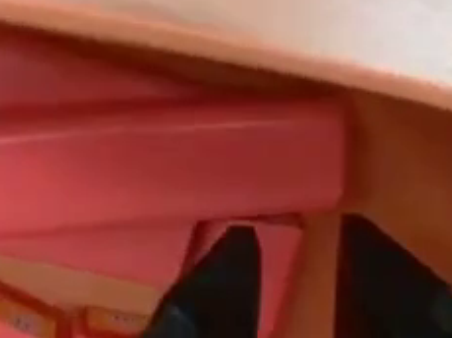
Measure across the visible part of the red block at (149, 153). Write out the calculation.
Actual span ≈ 2.5 cm
Opposite edges: (145, 107), (155, 221)
Span in the image = √((155 − 145)² + (221 − 107)²) = 114 px
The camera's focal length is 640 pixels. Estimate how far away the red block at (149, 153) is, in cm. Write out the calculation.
Depth = focal length × actual span / span in the image = 640 × 2.5 / 114 = 14.0 cm
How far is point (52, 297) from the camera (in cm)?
16.4
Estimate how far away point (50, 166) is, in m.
0.134
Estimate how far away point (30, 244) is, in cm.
14.3
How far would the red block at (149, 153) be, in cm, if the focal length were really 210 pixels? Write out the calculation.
Depth = focal length × actual span / span in the image = 210 × 2.5 / 114 = 4.6 cm
